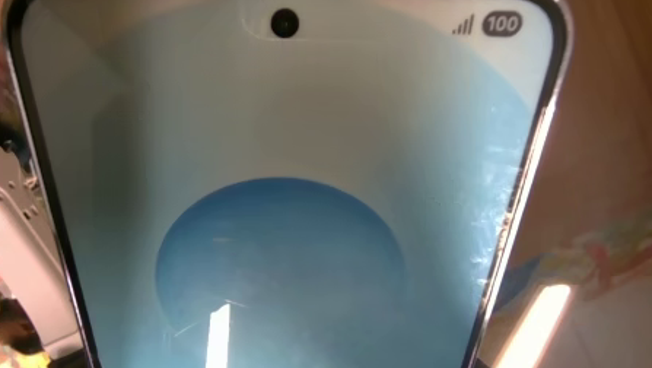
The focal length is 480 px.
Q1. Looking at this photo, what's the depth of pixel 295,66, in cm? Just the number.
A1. 7

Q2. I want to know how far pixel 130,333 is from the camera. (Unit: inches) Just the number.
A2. 3

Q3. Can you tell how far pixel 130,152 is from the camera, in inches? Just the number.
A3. 3

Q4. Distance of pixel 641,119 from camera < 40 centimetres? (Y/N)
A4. N

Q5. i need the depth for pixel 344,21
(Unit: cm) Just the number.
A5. 6

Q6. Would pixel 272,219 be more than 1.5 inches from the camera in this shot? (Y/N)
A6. Y

